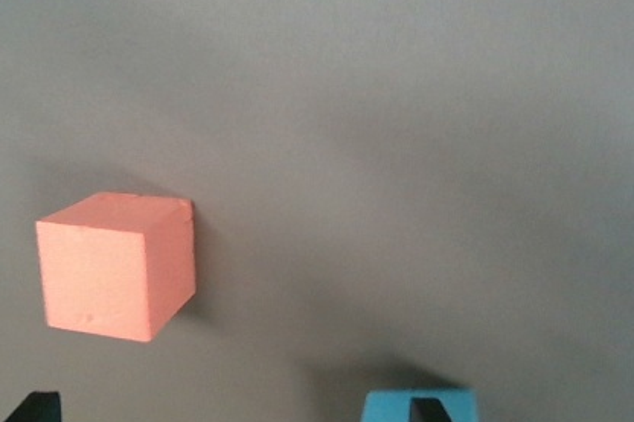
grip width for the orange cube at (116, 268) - 86 millimeters
